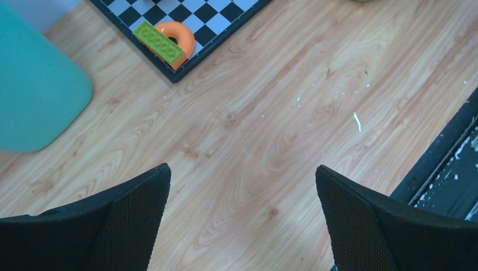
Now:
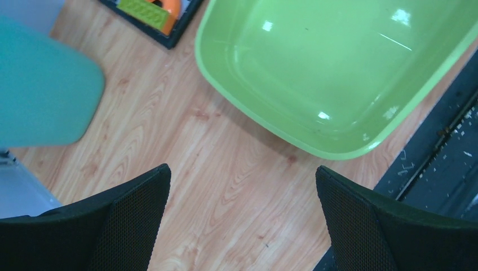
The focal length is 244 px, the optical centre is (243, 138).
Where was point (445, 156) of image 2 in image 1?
hidden
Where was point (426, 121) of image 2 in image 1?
[391, 196]
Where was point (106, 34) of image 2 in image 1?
[107, 52]
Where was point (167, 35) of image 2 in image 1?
[174, 70]
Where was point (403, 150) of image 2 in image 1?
hidden
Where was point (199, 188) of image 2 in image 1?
[172, 227]
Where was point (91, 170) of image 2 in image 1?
[44, 187]
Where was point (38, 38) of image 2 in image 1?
[42, 38]
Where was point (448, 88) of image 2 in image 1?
[409, 173]
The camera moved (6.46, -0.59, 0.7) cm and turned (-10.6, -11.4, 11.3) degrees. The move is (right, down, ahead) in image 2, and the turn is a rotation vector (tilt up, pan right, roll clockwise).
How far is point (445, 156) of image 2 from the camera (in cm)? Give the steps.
Same point in image 1: hidden, so can't triangulate
Depth by eye ≈ 31.6 cm
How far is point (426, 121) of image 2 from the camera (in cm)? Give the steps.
Same point in image 1: (391, 196)
Lens distortion: small
With the camera's turn undone = (391, 196) rotated by (10.6, 11.4, -11.3) degrees = (470, 116)
Disparity in x = 470 - 426 = 44 px
Pixels from centre = 470 - 243 = 227 px
Depth = (focal length × move right - pixels from centre × move ahead) / disparity = (244 × 6.46 - 227 × 0.7) / 44 = (1576.24 - 158.9) / 44 = 1417.34 / 44 = 32.2 cm
